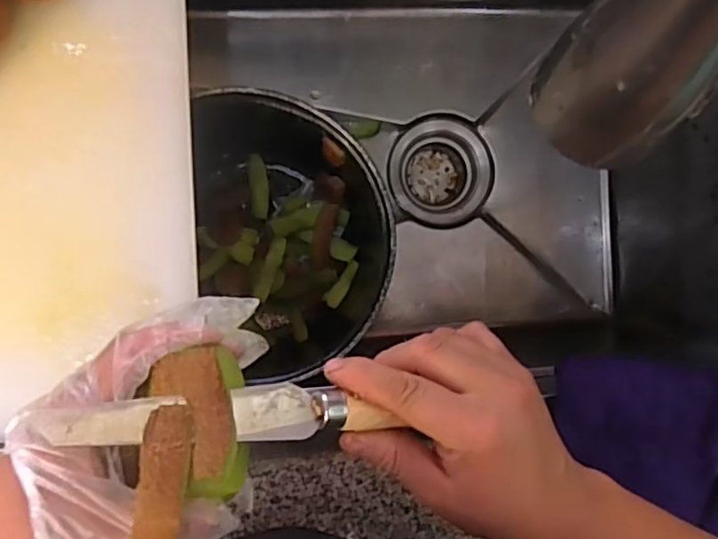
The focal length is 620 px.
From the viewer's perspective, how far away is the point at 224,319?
296mm

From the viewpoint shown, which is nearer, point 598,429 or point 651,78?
point 651,78

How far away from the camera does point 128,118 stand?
0.436 metres

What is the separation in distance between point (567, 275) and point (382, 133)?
27.3 centimetres

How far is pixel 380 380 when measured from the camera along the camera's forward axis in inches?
11.14

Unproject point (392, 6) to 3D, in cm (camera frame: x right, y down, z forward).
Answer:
(3.4, -26.8, 62.8)

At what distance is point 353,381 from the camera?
0.287m

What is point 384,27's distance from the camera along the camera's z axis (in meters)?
0.625

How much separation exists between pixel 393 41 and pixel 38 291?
1.341 feet

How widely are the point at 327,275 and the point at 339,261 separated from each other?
1.9 centimetres

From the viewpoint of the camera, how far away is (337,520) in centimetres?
43.8

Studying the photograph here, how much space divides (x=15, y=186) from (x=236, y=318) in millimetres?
228

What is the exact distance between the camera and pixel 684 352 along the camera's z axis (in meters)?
0.589

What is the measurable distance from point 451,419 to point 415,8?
497mm

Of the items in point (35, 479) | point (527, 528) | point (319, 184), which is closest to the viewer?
point (35, 479)

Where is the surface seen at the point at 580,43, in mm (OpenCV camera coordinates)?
(77, -78, 211)

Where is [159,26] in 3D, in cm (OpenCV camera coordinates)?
(-14.1, -17.2, 44.1)

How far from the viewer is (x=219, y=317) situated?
29.4 cm

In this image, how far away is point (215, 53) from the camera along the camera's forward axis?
2.087 ft

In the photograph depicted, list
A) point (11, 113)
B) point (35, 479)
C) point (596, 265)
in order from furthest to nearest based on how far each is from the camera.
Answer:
point (596, 265) > point (11, 113) > point (35, 479)

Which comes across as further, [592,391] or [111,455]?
[592,391]

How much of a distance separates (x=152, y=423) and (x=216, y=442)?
2.6 centimetres

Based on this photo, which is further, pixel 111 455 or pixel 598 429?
pixel 598 429
